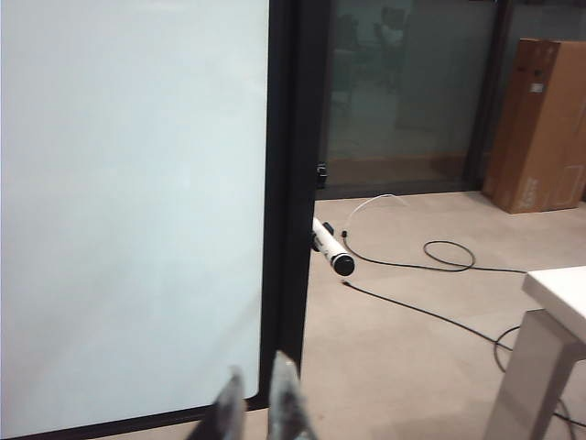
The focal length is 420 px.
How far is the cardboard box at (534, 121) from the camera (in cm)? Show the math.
Real span ~ 102.1 cm
Opposite edges: (534, 38), (534, 212)
Span in pixels = 212 - 38 = 174 px
Distance from the camera = focal length * real span / span in pixels = 420 * 102.1 / 174 = 246.4 cm
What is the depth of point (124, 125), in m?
0.268
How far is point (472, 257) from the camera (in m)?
2.071
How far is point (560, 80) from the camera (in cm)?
227.7
